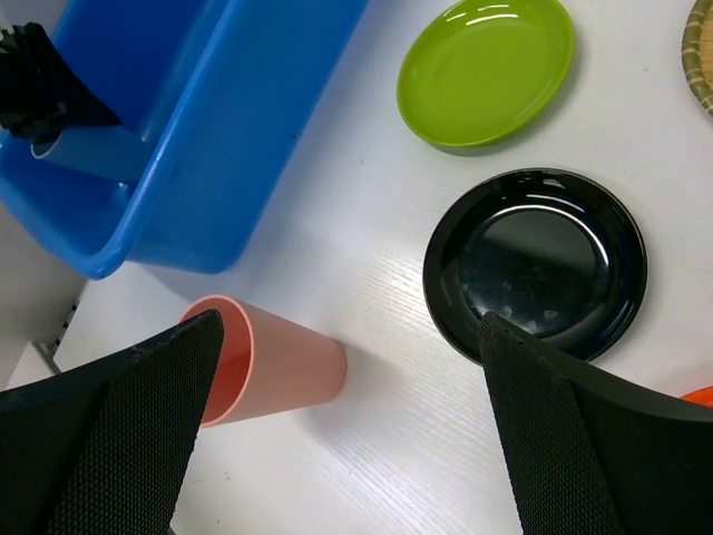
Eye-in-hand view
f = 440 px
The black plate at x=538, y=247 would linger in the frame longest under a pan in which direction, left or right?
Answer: right
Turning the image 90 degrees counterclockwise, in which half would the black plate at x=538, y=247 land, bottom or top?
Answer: top
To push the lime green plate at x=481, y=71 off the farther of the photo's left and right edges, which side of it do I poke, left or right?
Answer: right
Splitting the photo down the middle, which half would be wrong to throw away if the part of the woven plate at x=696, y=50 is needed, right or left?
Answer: right
